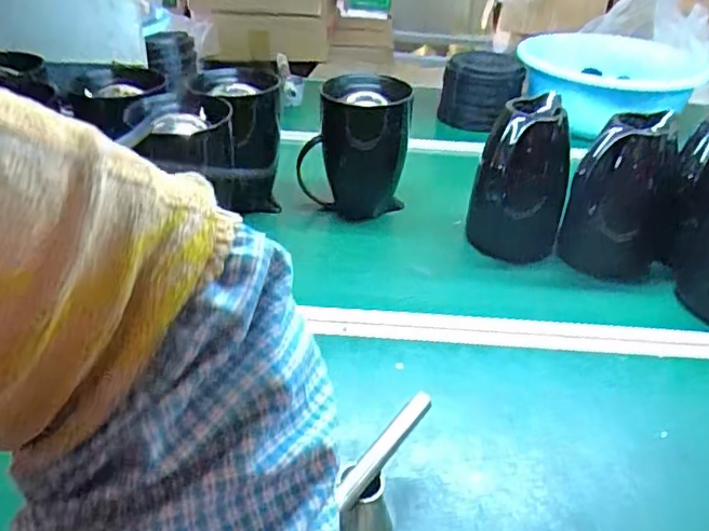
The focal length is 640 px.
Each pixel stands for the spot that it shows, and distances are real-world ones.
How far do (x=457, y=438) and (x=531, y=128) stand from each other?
1.428 ft

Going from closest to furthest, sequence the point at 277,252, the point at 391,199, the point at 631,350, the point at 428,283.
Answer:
the point at 277,252
the point at 631,350
the point at 428,283
the point at 391,199

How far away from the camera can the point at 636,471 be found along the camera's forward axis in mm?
590

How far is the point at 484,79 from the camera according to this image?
1278 mm

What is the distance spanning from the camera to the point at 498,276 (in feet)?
2.825

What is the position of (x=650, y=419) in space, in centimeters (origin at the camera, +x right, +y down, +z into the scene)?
(30.0, 15.7, 64.6)

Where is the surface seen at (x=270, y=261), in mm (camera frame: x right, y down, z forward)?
(-30, -1, 231)

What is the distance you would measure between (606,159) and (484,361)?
12.74 inches

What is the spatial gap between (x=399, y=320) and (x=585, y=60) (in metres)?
1.093

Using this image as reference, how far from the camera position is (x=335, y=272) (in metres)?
0.831

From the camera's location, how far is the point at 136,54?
48.62 inches

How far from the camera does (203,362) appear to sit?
200 mm

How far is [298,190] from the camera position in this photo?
1.002m

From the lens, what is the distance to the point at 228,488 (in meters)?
0.200

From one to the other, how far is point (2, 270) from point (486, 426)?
0.534 metres

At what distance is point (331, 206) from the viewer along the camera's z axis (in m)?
0.992

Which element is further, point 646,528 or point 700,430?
point 700,430

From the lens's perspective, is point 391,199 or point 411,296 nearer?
point 411,296

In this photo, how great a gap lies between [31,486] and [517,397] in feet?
1.728

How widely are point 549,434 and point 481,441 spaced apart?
0.226ft

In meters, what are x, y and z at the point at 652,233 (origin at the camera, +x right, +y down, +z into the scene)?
(0.416, -0.045, 0.888)

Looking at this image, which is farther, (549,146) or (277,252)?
(549,146)

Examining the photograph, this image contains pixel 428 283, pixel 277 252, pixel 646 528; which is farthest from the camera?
pixel 428 283
